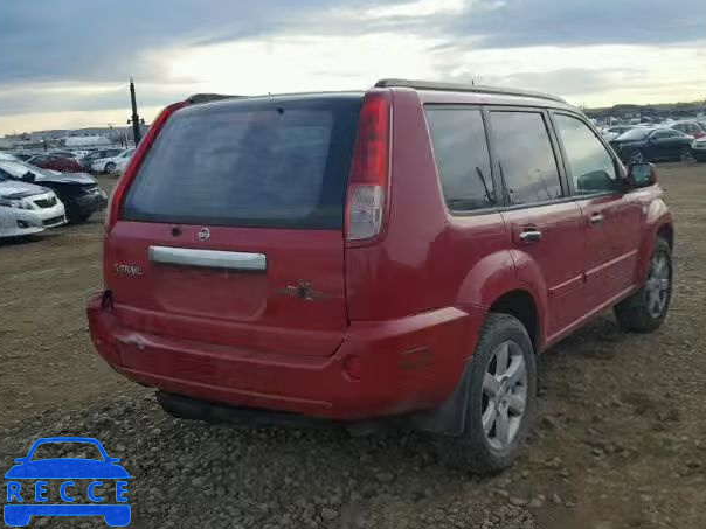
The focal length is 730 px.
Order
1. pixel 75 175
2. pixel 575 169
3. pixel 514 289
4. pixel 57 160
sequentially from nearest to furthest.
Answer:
1. pixel 514 289
2. pixel 575 169
3. pixel 75 175
4. pixel 57 160

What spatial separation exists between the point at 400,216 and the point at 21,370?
371cm

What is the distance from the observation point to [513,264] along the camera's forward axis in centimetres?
349

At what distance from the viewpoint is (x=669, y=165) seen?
1129 inches

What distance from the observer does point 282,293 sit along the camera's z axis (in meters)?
2.94

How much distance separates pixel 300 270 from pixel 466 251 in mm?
761

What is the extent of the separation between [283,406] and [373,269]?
699mm

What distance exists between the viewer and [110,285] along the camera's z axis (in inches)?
139

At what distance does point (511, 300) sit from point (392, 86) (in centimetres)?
125

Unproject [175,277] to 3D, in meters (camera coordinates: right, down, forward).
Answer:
(-0.78, 0.06, 3.24)

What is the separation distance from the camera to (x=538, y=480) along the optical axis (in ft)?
11.3

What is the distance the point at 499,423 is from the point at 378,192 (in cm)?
139

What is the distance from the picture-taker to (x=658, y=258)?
5727mm

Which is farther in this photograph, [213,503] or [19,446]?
[19,446]

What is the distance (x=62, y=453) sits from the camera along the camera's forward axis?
12.8 feet

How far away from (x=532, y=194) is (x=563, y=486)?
4.95 feet

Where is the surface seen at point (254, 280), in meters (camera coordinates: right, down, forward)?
(-0.41, 0.07, 3.01)

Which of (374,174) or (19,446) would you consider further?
(19,446)

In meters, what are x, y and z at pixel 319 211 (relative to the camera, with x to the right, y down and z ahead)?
(-0.13, -0.21, 2.92)

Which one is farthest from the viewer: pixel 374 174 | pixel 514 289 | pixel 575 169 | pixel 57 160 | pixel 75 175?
pixel 57 160

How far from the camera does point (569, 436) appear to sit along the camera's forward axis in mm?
3914

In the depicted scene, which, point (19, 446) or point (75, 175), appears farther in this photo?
point (75, 175)

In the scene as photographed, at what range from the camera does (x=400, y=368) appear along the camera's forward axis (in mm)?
2868
